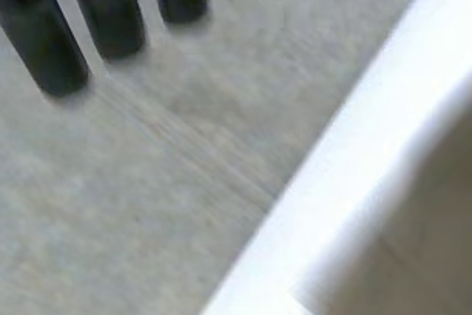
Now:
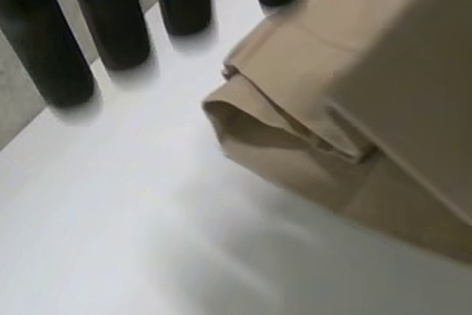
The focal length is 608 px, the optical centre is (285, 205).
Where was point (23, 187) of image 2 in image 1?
out of view
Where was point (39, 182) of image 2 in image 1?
out of view
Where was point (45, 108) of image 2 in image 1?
out of view
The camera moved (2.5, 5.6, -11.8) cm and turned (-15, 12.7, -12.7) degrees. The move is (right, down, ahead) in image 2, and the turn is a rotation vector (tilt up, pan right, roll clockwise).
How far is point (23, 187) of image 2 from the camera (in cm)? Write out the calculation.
Match in image 1: out of view, so can't triangulate
Depth by eye ≈ 47.5 cm
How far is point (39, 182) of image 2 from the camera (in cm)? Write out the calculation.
Match in image 1: out of view, so can't triangulate
Depth by eye ≈ 46.2 cm
